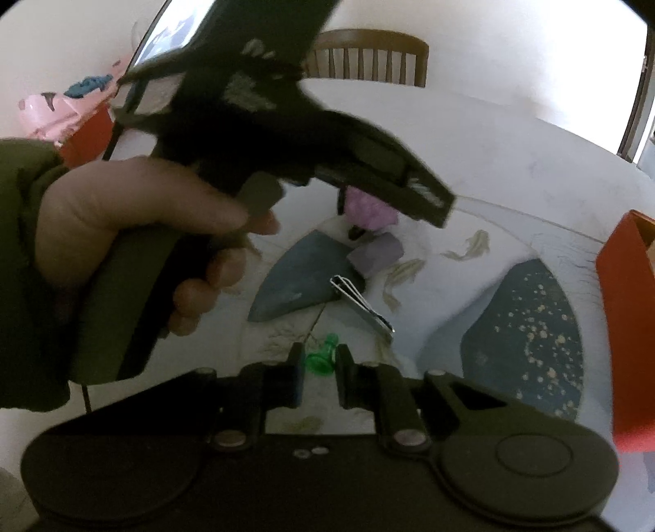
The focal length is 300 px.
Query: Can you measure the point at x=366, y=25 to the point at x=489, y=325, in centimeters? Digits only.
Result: 112.5
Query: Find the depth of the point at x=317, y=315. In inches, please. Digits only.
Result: 7.8
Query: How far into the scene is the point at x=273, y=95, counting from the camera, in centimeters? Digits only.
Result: 7.4
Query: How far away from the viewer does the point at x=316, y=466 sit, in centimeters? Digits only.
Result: 4.9
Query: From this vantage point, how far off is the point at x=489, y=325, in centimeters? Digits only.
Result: 18.0
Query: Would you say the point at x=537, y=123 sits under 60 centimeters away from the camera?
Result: Yep.
